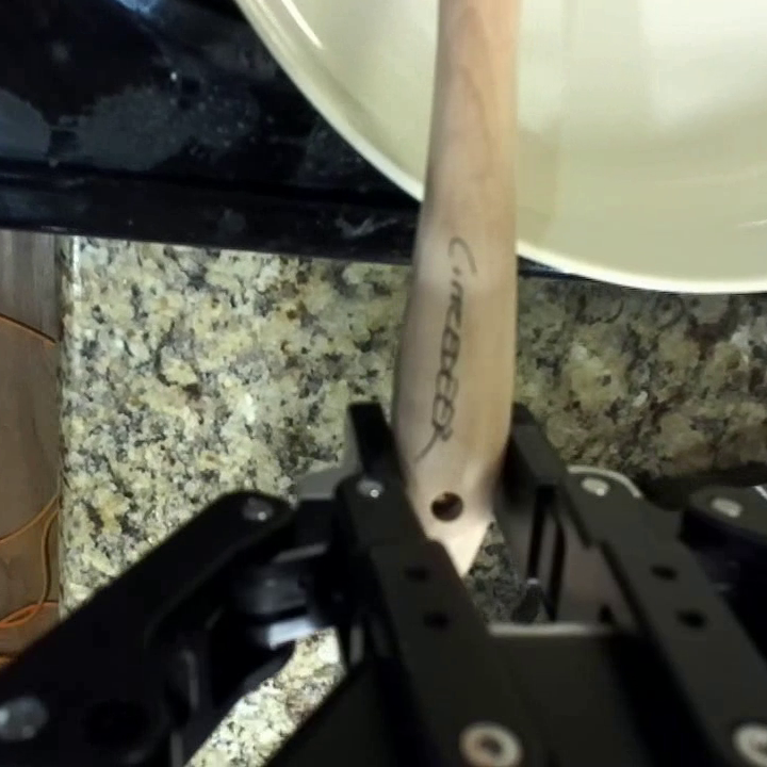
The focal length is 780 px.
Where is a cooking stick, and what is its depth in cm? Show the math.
Pixel: (455, 358)
Edge pixels: (411, 280), (516, 288)
Apparent size = sqrt((516 - 411)^2 + (288 - 280)^2) = 105 px
Real size ≈ 2.0 cm
Depth = focal length * real size / apparent size = 780 * 2.0 / 105 = 14.9 cm
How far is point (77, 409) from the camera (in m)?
0.34
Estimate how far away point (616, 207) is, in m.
0.21
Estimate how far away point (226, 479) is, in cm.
35.5
